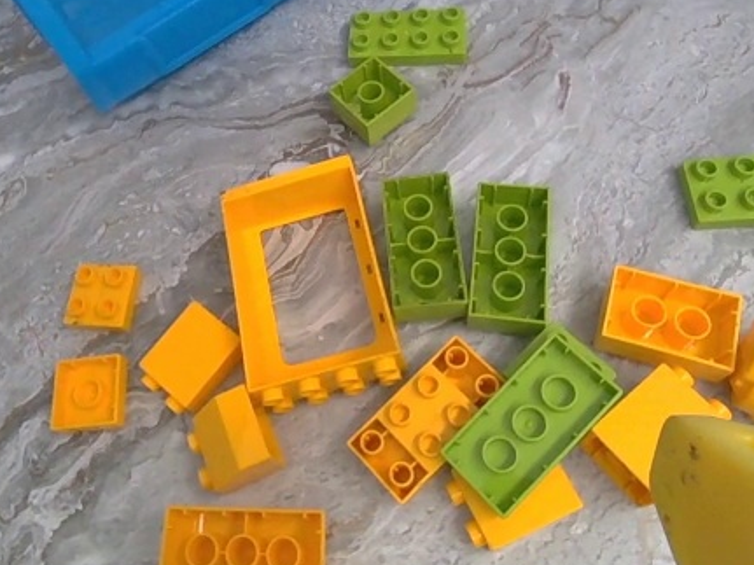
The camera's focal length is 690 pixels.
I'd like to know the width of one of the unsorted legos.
3.2 centimetres
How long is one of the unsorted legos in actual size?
6.8 centimetres
